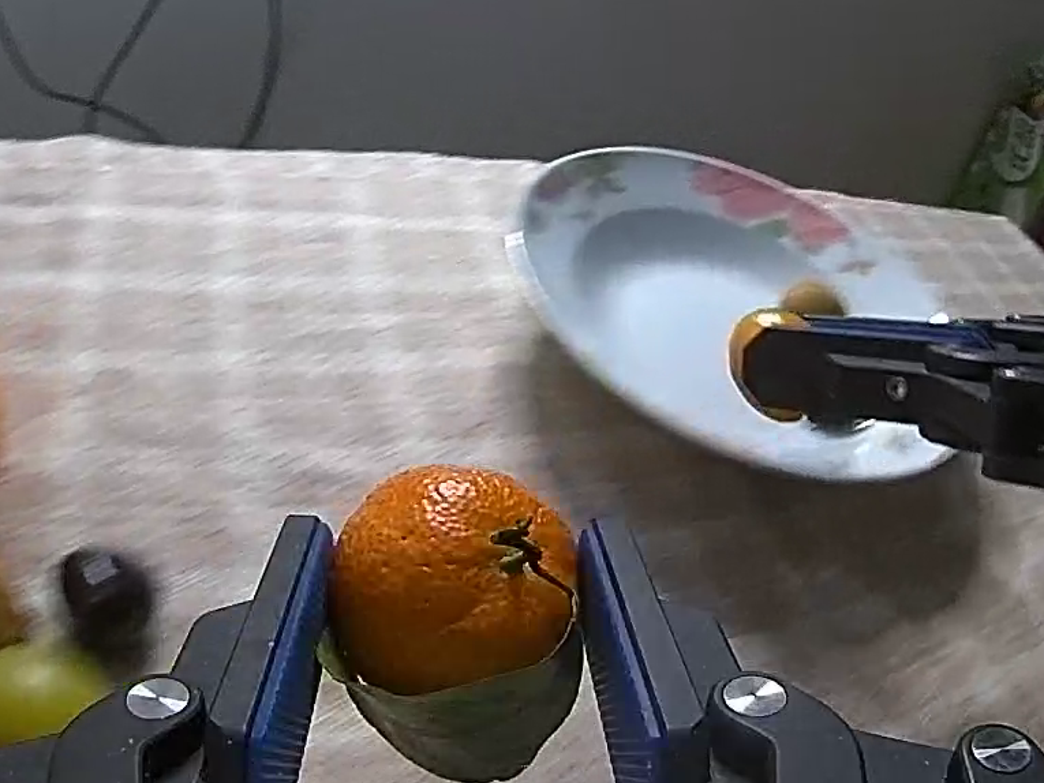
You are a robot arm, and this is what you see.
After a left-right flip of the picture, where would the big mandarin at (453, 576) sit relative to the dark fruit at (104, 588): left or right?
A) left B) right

A

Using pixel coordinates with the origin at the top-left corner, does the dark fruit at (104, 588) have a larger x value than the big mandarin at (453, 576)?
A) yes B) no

B

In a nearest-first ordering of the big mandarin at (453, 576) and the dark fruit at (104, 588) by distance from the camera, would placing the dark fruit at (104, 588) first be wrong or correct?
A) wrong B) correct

A

